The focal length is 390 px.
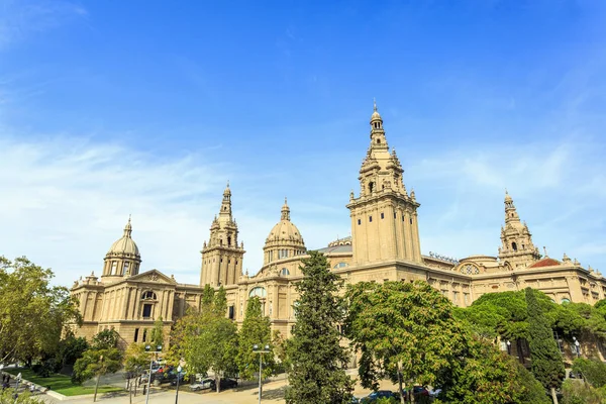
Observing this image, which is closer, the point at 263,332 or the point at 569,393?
the point at 569,393

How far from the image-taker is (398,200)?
60656mm

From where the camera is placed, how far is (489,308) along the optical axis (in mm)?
51344

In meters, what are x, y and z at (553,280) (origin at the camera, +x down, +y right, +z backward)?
(13.10, 42.00, -65.38)

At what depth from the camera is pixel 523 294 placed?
54.9 metres

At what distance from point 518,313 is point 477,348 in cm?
2275

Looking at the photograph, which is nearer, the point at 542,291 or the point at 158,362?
the point at 158,362

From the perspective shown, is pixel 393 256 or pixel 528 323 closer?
pixel 528 323

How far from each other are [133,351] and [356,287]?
27728 millimetres

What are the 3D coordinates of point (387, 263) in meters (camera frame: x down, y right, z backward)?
(8.74, 12.06, -55.88)

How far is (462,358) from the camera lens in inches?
1217

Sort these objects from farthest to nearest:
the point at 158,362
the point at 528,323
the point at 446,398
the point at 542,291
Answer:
the point at 542,291
the point at 158,362
the point at 528,323
the point at 446,398

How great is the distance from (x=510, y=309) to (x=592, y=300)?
86.6 ft

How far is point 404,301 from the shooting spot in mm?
30516

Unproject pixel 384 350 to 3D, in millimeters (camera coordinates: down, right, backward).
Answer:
(11761, 6419, -30844)

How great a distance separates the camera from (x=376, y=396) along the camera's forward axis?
110ft

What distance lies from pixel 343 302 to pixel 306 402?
8.47 meters

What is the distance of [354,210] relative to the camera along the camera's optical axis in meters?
64.1

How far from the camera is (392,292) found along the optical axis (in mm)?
32250

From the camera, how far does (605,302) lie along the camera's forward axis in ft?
197

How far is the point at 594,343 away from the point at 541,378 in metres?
23.9

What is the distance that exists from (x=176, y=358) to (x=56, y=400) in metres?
12.5

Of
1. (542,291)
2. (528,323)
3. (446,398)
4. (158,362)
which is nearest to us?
(446,398)
